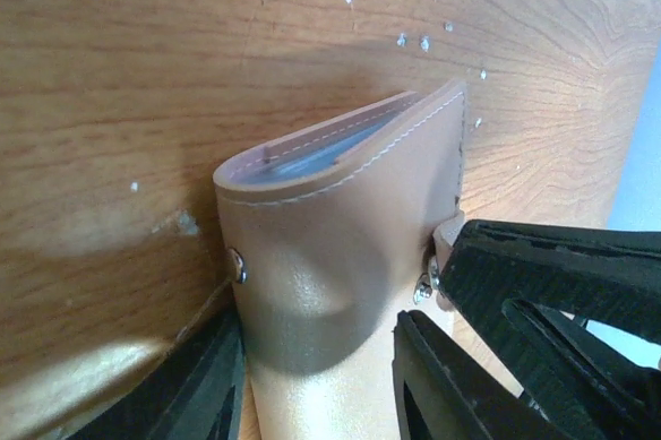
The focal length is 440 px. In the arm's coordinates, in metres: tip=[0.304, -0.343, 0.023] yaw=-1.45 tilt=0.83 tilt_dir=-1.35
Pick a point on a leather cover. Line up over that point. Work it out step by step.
Leather cover: at (332, 242)
Spot straight below the gripper: (316, 338)
Error right in the picture ≈ -0.003 m
Error up in the picture ≈ 0.028 m
Picture right, in the arm's axes = (cos(yaw), sin(yaw)) = (cos(-1.45), sin(-1.45)) = (0.121, -0.993)
Picture up, in the arm's axes = (-sin(yaw), cos(yaw)) = (0.993, 0.121)
Move = error right × picture right + error up × picture up = -0.003 × (0.121, -0.993) + 0.028 × (0.993, 0.121) = (0.027, 0.006) m
Goal = tip + move = (0.304, -0.343) + (0.027, 0.006) = (0.331, -0.337) m
Distance to move = √(0.027² + 0.006²) = 0.028 m
Lined up to begin with (within 0.02 m)? 0.028 ≥ 0.02, so no
